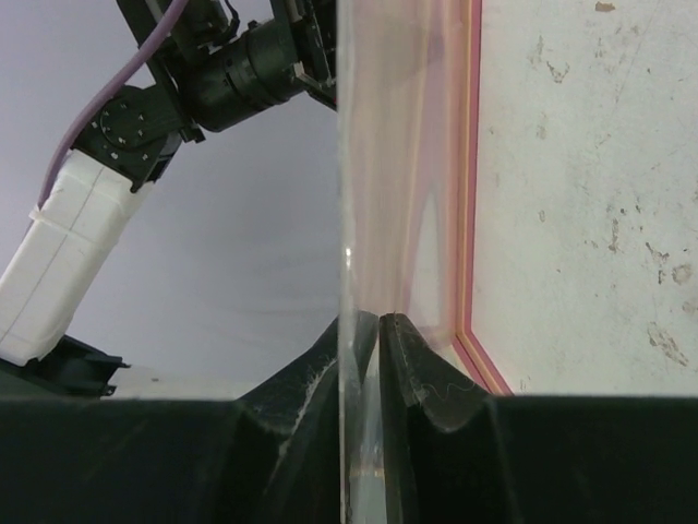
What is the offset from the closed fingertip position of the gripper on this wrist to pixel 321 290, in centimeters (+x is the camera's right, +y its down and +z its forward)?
(-4.9, 2.7, 59.8)

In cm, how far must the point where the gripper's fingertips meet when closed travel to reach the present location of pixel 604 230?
13.2

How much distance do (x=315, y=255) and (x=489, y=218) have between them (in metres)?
0.406

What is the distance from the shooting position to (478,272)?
375 millimetres

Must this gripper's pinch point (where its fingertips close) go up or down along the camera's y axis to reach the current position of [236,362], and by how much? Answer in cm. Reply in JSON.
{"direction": "down", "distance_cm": 14.6}

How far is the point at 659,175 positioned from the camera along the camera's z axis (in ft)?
0.567

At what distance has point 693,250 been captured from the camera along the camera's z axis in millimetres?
163

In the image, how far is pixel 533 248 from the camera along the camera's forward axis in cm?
28.0

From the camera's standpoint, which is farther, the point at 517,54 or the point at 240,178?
the point at 240,178

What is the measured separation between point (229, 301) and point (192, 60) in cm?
42.3

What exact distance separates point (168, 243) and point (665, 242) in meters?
0.614

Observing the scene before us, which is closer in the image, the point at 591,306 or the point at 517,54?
the point at 591,306

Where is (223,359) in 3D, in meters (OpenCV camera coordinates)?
(-0.201, 0.157, 0.777)

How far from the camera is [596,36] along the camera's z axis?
0.195 m

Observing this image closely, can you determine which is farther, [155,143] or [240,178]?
[240,178]

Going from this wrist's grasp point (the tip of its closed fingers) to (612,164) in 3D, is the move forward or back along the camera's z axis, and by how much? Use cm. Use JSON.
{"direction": "forward", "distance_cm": 5.0}

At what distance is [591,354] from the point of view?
23.7 cm

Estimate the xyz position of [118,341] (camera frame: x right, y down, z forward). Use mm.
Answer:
(-341, 117, 723)

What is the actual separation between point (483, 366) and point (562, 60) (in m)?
0.244

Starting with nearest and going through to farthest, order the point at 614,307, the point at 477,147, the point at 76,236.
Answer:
1. the point at 614,307
2. the point at 477,147
3. the point at 76,236

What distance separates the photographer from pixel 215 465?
35mm

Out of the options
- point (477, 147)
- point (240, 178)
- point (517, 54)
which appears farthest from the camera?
point (240, 178)

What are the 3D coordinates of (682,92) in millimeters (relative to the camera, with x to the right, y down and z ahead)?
(117, -59, 157)

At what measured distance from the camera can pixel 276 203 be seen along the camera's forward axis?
66.3cm

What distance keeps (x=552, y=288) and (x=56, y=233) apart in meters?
0.366

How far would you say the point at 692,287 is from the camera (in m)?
0.166

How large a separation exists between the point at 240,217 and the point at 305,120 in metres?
0.161
